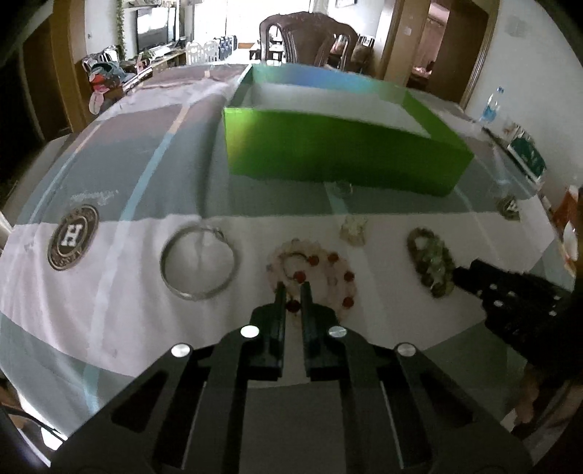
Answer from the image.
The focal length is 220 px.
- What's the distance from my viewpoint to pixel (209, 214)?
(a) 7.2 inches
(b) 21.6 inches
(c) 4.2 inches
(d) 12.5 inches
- a
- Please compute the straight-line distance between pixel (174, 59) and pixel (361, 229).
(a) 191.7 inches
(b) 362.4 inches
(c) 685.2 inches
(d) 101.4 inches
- a
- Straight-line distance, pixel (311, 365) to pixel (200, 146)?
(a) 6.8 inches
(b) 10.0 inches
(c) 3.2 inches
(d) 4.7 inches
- b
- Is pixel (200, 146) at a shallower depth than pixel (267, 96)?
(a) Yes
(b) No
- a
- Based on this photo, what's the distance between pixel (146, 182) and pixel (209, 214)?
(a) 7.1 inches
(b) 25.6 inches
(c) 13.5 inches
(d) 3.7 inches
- d
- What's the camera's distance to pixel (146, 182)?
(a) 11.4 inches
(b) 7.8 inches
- b
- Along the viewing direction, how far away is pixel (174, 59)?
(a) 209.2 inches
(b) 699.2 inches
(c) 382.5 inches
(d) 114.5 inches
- d
